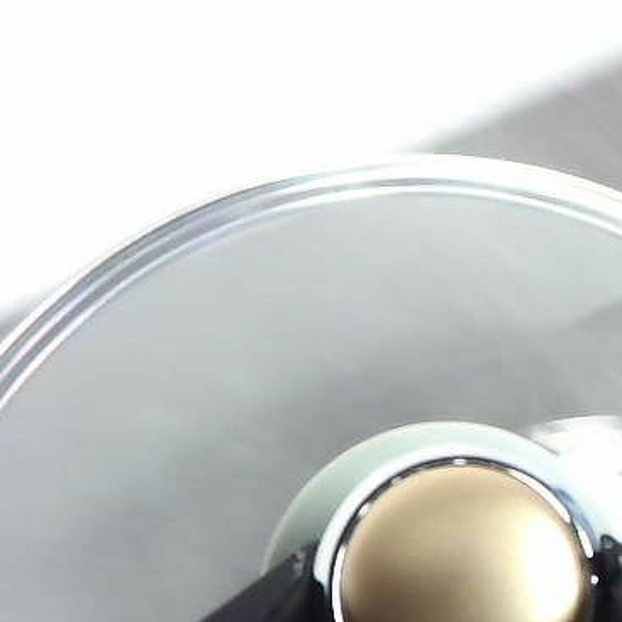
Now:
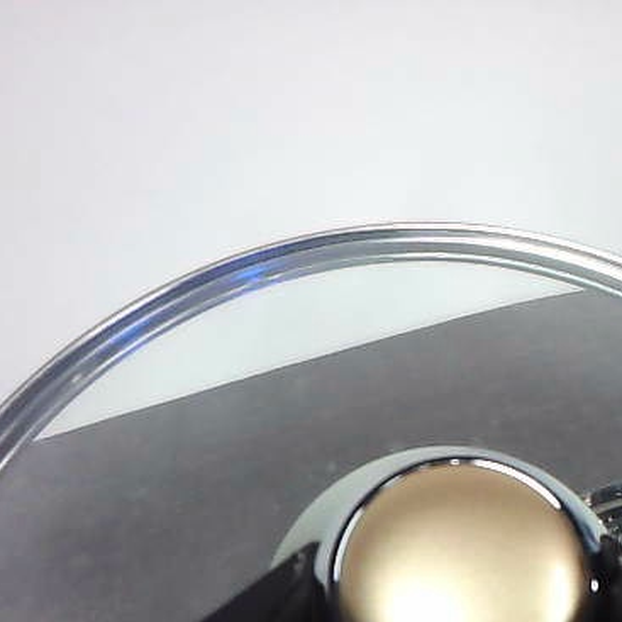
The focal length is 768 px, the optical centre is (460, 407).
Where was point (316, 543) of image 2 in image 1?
on the gripper
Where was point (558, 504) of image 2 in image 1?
moved
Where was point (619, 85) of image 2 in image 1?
out of view
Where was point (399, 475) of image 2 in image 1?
moved
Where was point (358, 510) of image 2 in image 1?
moved
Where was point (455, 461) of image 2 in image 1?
moved
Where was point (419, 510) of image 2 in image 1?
moved
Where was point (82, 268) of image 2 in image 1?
out of view
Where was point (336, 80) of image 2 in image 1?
out of view
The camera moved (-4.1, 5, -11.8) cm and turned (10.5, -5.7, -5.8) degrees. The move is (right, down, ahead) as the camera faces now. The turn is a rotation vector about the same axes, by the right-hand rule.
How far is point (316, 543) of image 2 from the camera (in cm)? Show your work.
Match in image 1: it moves with the camera, so can't triangulate
Estimated depth ≈ 12.0 cm
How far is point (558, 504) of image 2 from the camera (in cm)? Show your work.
Match in image 1: it moved, so can't triangulate
Estimated depth ≈ 11.3 cm
